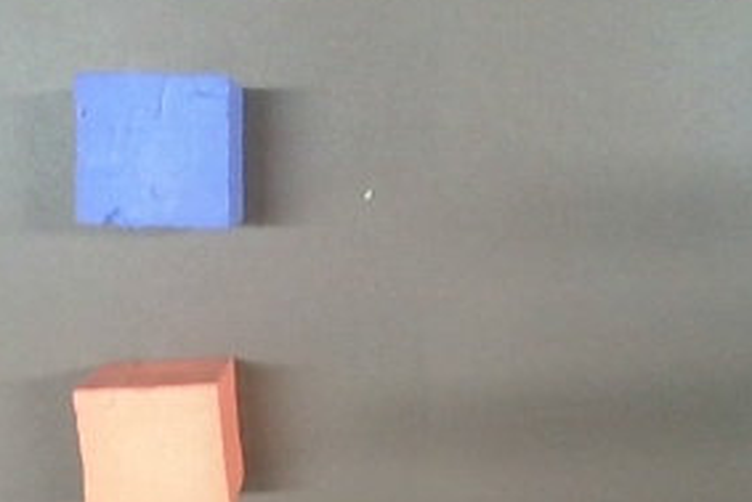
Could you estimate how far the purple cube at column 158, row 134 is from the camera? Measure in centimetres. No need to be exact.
around 40 centimetres

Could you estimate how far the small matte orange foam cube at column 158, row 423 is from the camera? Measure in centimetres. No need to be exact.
around 43 centimetres

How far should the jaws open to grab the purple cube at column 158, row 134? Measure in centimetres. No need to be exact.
around 6 centimetres

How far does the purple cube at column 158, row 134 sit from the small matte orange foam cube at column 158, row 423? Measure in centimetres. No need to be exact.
around 12 centimetres

